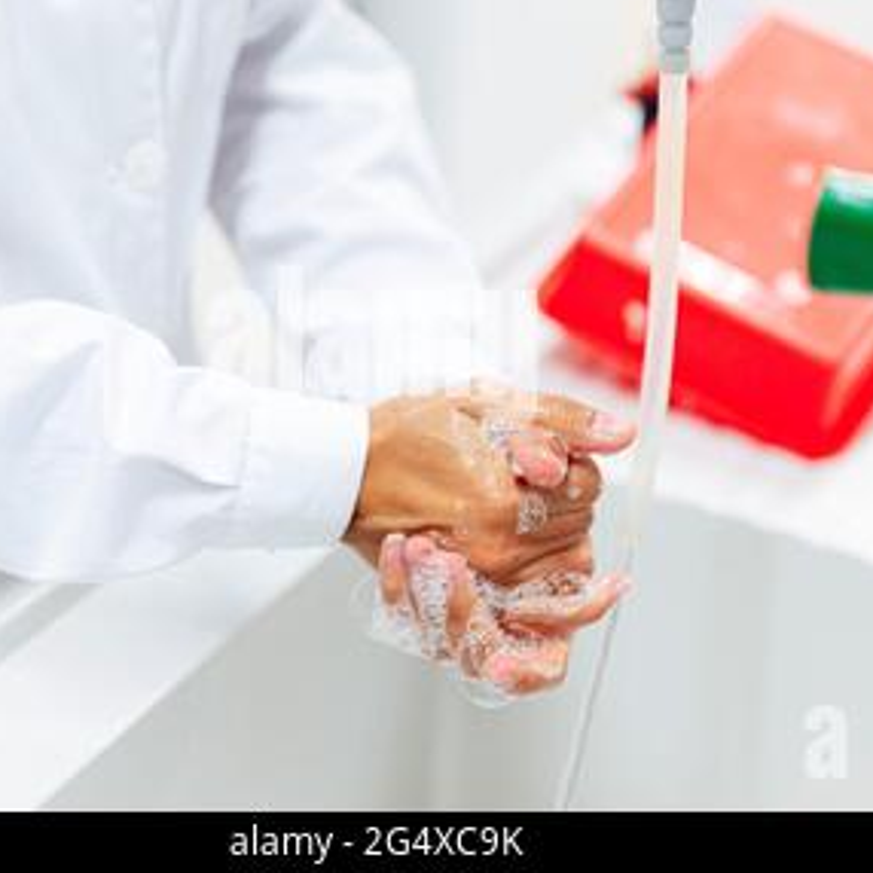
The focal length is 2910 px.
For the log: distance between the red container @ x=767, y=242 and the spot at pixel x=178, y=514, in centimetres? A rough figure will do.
37
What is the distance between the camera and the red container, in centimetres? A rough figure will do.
126
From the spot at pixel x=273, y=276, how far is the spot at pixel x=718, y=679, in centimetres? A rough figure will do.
27
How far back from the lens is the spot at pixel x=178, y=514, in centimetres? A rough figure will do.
99
